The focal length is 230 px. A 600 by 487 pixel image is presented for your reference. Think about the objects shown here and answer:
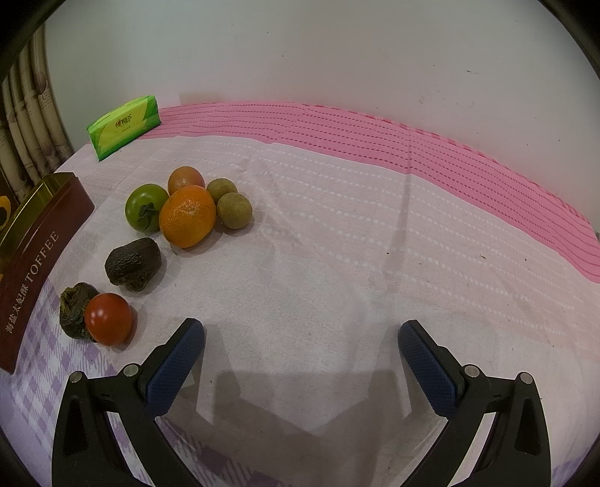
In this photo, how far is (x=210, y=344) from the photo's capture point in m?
0.106

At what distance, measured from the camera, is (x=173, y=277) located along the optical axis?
12.9 centimetres

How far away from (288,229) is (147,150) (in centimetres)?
25.5

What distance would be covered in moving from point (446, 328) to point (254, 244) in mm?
128

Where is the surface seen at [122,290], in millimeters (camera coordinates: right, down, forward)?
(-120, 24, 121)

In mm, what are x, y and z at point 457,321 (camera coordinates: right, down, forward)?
(93, 40, 111)

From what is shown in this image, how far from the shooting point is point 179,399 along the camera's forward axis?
0.086 m

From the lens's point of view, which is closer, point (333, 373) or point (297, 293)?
point (333, 373)

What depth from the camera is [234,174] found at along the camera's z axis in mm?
191

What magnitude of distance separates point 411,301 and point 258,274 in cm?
9.0

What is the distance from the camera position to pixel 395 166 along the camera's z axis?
0.665 ft

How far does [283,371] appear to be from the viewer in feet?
0.325

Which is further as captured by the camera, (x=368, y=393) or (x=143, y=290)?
(x=143, y=290)

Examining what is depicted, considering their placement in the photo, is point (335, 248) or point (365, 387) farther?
point (335, 248)

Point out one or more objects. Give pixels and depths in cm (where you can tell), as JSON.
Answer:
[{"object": "green tissue pack", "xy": [123, 124], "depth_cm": 24.9}, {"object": "toffee tin", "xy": [41, 240]}]

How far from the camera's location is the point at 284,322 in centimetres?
11.4

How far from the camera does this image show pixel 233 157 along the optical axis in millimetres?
209

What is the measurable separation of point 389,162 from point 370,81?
0.157 metres
